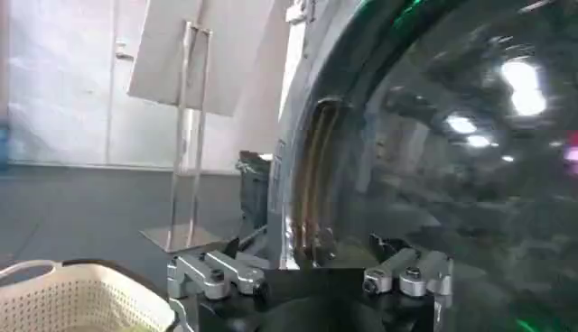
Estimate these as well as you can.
Q: what is distance of the point at 56,281 to the camera
Reply in plain English.
A: It's roughly 23.0 in from the lens.
Q: Could you estimate how far the point at 92,273 is from the camera? Reply in plain English.
A: The point at 92,273 sits about 24.5 in away.
Q: What's the distance to the point at 96,291 from the camera position? Reply in plain English.
A: Approximately 24.7 in.
Q: Please tell me the depth of the point at 75,281 as seen from the camera. Reply in plain English.
A: 23.8 in.
Q: What distance is there between the point at 56,281 and the point at 75,281? Reply in plain English.
A: Roughly 1.2 in.
